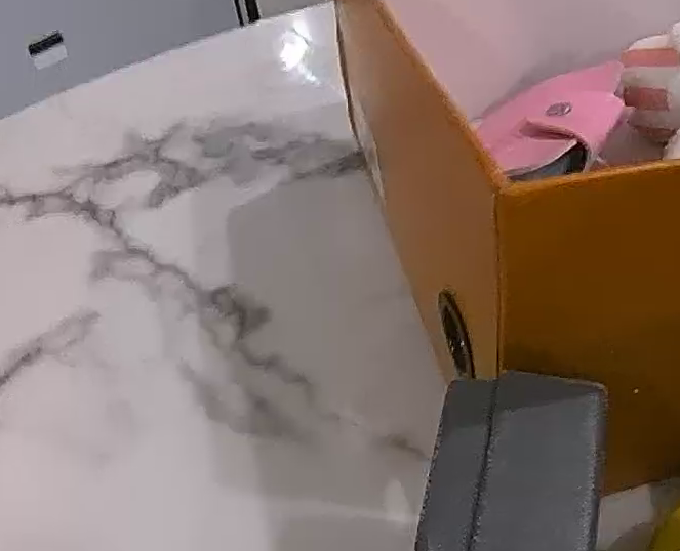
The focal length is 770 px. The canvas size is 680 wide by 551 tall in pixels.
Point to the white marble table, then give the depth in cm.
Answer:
(90, 379), 28.2 cm

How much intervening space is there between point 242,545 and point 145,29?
69.56 inches

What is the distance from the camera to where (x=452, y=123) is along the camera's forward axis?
0.512ft

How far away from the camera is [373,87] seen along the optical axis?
250 mm

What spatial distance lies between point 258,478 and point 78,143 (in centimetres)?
26.9

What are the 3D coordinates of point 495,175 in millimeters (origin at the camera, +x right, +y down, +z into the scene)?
(28, -19, 137)

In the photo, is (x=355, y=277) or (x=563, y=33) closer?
(x=355, y=277)

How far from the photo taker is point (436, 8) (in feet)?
1.052

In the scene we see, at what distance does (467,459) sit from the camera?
0.476ft

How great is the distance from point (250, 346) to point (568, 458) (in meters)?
0.160

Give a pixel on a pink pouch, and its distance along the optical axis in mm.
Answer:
[552, 118], 277 mm

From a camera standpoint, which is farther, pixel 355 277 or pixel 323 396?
pixel 355 277

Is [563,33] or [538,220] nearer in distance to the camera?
[538,220]

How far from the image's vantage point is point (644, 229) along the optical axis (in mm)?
145

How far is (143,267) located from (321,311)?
0.295 ft

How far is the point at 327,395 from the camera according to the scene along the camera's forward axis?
0.257 metres

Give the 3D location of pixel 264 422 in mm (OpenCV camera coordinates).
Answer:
(-26, 49, 254)

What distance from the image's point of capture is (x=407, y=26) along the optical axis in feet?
1.063

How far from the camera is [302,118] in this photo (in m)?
0.399
